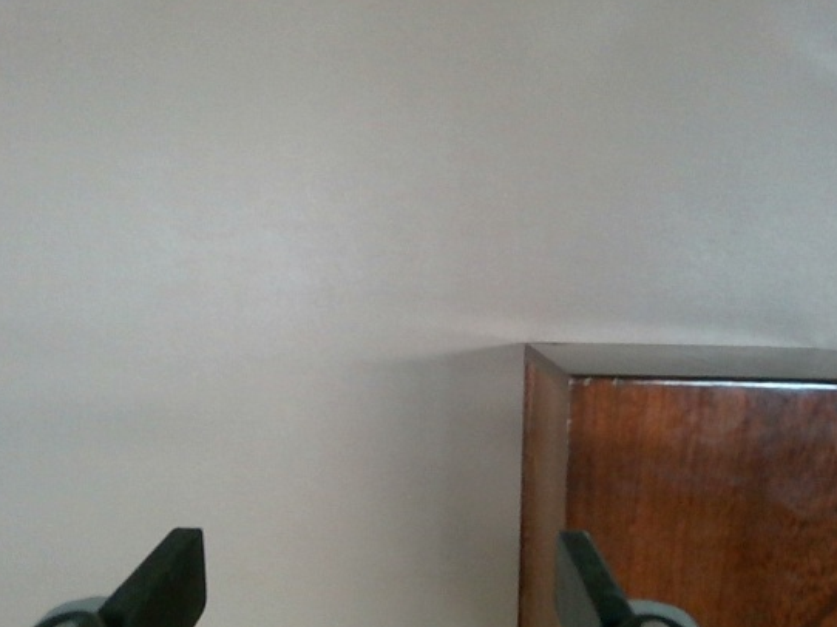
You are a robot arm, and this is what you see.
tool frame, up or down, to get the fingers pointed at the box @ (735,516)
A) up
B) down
B

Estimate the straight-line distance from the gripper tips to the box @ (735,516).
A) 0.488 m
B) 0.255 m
B

